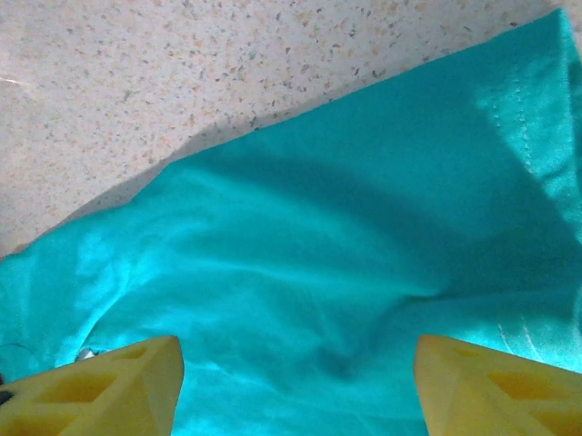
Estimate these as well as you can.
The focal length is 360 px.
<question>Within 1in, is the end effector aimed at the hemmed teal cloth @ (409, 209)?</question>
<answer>nope</answer>
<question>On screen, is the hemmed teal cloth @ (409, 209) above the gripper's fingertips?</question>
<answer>yep</answer>
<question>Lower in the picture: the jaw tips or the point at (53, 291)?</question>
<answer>the jaw tips</answer>
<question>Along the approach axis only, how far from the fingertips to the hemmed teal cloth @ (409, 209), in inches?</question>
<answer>2</answer>
